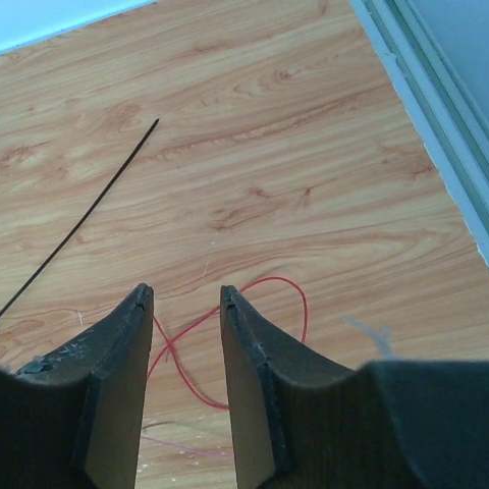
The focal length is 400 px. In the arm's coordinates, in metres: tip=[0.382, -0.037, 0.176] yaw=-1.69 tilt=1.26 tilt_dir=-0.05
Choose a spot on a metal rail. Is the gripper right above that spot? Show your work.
Metal rail: pixel (436, 113)
Spot straight below the gripper: (222, 347)
Gap right in the image ≈ 0.195 m
Gap up in the image ≈ 0.198 m
Image right, in the arm's axes = (cos(yaw), sin(yaw)) = (cos(-1.69), sin(-1.69)) = (-0.119, -0.993)
Image up, in the arm's axes = (-sin(yaw), cos(yaw)) = (0.993, -0.119)
Move = gap right · image right + gap up · image up = 0.195 · (-0.119, -0.993) + 0.198 · (0.993, -0.119) = (0.173, -0.217) m
New position = tip + move = (0.382, -0.037) + (0.173, -0.217) = (0.555, -0.254) m
Length of the move = √(0.173² + (-0.217)²) = 0.278 m
Lined up (within 0.02 m)? 0.278 ≥ 0.02, so no
